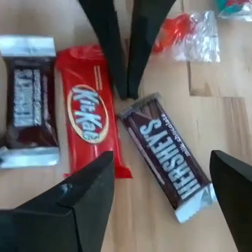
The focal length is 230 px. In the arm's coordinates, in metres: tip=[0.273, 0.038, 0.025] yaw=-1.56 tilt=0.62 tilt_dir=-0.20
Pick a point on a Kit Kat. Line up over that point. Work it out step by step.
Kit Kat: at (87, 113)
Where the gripper would land: (156, 168)
Gap right in the image: about -0.043 m
Gap up in the image: about 0.031 m
Image right, in the arm's axes = (cos(yaw), sin(yaw)) = (cos(-1.56), sin(-1.56)) = (0.011, -1.000)
Image up, in the arm's axes = (-sin(yaw), cos(yaw)) = (1.000, 0.011)
Move = gap right * image right + gap up * image up = -0.043 * (0.011, -1.000) + 0.031 * (1.000, 0.011) = (0.031, 0.043) m
Target = tip + move = (0.273, 0.038) + (0.031, 0.043) = (0.304, 0.081) m
Distance to move = sqrt(0.031^2 + 0.043^2) = 0.053 m
Already lined up (within 0.02 m)? 0.053 >= 0.02, so no
